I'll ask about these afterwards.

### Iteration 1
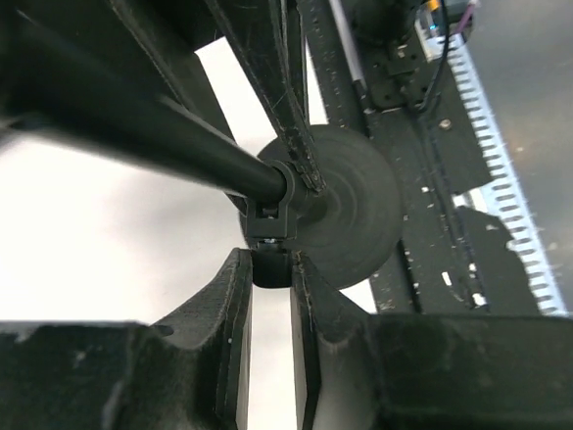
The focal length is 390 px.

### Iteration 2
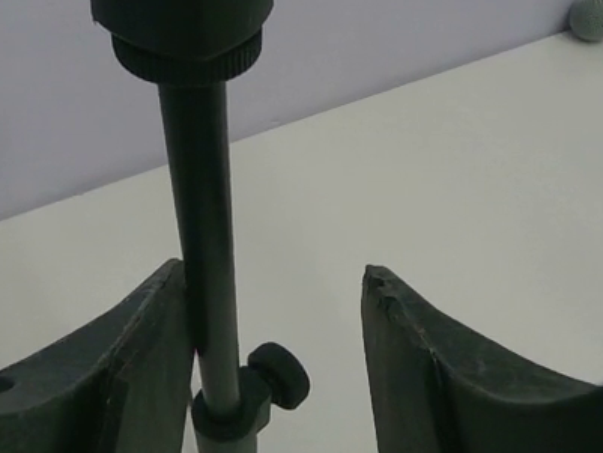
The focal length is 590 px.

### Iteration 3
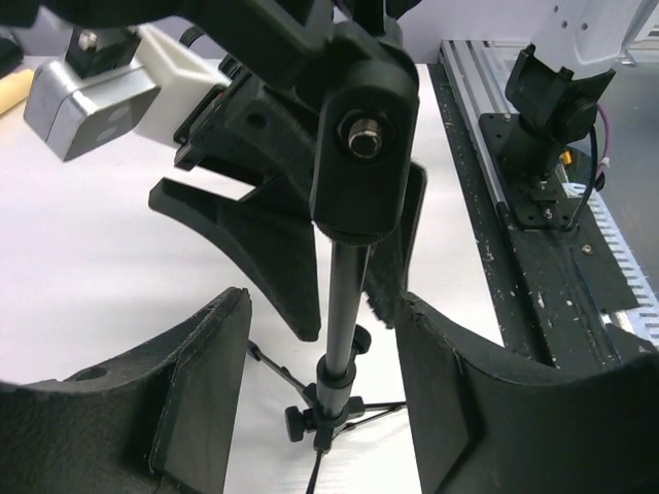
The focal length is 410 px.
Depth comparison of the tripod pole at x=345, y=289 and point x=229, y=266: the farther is point x=229, y=266.
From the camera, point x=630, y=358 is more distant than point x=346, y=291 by 232 mm.
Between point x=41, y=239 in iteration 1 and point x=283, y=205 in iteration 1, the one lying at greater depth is point x=41, y=239 in iteration 1.
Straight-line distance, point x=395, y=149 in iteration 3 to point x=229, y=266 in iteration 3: 353 mm.
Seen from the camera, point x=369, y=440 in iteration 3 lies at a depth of 320 mm.
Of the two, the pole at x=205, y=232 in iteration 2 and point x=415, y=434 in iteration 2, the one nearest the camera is point x=415, y=434 in iteration 2.
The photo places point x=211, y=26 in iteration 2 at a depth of 85 mm.
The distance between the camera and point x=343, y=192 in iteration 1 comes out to 258 mm.
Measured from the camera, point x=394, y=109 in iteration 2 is 534 mm away.
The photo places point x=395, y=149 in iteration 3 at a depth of 79 mm.
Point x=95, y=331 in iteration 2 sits 97 mm from the camera.
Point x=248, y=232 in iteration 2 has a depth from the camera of 425 mm.
